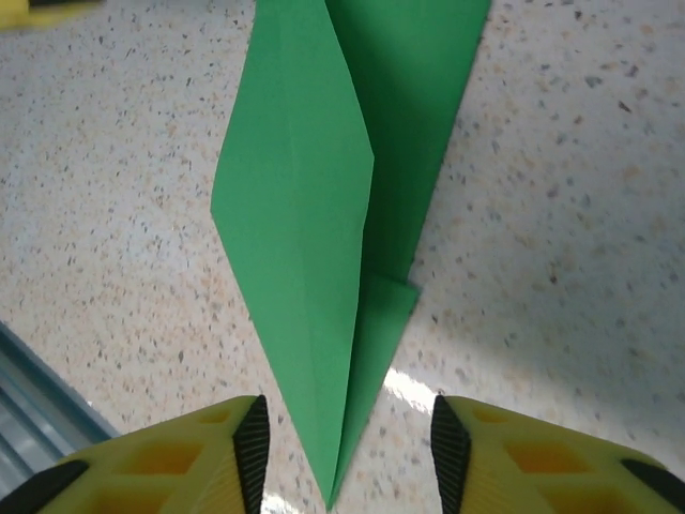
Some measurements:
How far is the paper located at (350, 82) from the end of the gripper fingers? Answer: Around 4.5 inches
